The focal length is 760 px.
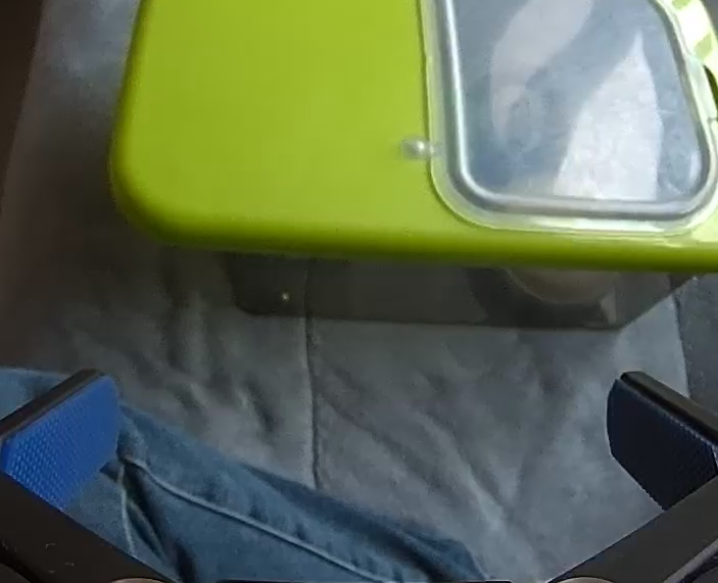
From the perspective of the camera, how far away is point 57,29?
22.26 inches

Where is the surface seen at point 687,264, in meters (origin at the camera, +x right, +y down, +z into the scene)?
(0.181, -0.011, 0.397)

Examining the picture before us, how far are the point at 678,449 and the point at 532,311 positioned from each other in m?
0.405

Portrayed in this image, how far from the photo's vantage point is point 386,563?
40.5cm

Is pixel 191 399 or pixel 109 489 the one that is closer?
pixel 109 489

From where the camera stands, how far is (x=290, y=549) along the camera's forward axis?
1.166 feet

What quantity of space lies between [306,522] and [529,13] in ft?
1.042

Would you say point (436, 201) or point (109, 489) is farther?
point (436, 201)

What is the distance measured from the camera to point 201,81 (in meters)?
0.383

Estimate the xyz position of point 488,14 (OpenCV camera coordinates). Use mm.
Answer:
(77, -163, 432)

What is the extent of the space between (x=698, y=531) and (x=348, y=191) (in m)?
0.310

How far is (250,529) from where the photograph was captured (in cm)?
34.5

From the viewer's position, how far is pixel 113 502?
0.308m

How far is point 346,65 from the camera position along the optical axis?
400 millimetres

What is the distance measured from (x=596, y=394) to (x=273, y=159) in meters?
0.285

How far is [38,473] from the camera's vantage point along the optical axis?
10.6 cm

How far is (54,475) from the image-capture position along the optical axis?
11.0 cm

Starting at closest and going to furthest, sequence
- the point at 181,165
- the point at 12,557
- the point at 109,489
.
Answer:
the point at 12,557
the point at 109,489
the point at 181,165

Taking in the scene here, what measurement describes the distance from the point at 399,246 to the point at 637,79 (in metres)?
0.193

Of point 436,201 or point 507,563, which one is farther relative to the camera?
point 507,563

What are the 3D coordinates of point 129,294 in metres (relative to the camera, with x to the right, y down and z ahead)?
(-0.149, 0.004, 0.485)

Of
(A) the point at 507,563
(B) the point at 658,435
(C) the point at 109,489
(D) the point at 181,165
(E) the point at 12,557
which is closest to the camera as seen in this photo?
(E) the point at 12,557

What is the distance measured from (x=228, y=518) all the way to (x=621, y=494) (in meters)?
0.283
